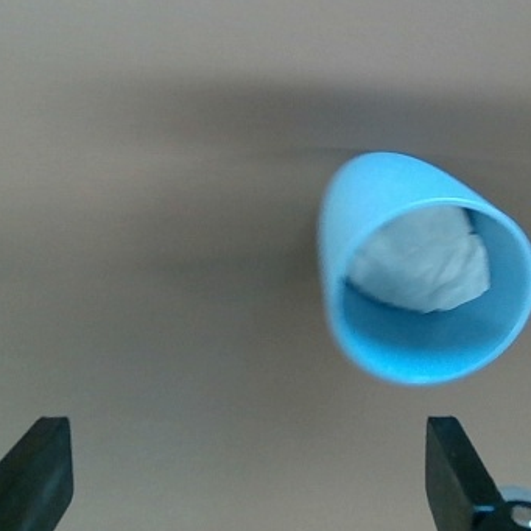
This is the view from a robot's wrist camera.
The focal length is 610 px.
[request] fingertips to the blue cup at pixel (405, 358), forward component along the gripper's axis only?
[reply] 8.3 centimetres
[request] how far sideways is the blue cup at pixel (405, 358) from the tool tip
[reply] 5.8 centimetres to the right
